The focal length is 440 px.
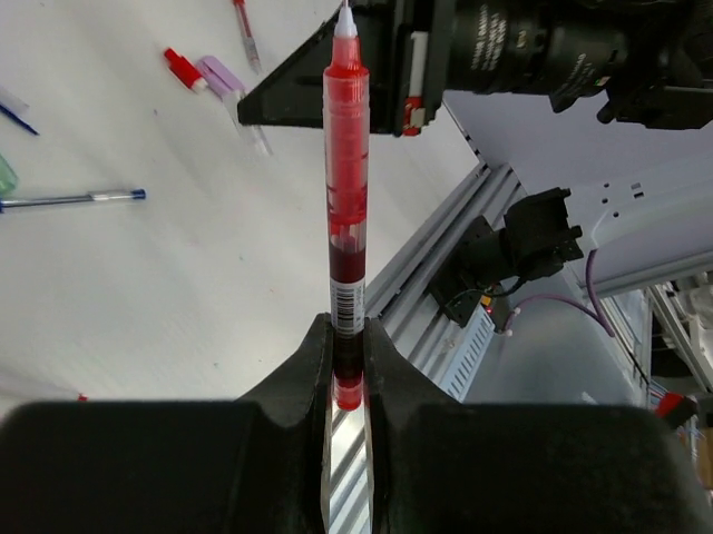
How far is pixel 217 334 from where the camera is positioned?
0.321 m

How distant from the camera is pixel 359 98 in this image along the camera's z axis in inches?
3.49

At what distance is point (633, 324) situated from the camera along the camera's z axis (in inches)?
39.08

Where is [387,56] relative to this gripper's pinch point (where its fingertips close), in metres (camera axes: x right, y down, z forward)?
(0.016, -0.127, 0.067)

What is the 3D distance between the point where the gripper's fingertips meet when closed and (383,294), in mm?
314

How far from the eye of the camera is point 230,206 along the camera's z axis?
1.194 feet

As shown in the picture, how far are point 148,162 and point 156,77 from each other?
8.4 centimetres

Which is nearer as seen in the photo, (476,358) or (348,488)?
(348,488)

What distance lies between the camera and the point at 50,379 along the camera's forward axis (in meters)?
0.244

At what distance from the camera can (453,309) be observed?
0.517 meters

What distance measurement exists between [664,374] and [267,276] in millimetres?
1370

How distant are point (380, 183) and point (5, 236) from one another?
364mm

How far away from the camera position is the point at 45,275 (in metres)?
0.259

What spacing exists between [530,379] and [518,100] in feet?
1.520

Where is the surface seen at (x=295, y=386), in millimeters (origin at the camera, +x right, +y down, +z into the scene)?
(-12, 23, 85)

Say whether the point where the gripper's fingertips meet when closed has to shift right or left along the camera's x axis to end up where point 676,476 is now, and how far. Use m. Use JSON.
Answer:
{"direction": "right", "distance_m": 0.024}

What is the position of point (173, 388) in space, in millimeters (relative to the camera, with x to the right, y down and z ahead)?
(-123, 78, 288)

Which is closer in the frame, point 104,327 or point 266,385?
point 266,385

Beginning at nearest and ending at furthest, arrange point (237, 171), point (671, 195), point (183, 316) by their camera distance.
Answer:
point (183, 316), point (237, 171), point (671, 195)

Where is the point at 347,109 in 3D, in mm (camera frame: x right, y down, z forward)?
(-2, -33, 89)

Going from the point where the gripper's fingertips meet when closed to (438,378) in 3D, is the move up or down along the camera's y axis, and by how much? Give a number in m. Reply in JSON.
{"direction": "down", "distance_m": 0.097}

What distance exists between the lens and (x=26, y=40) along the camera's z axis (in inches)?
11.62

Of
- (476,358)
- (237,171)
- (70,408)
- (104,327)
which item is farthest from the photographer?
(476,358)

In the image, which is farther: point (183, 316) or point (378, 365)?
point (183, 316)

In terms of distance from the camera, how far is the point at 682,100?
0.778 ft

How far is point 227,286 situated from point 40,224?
12.7cm

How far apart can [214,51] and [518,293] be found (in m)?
0.514
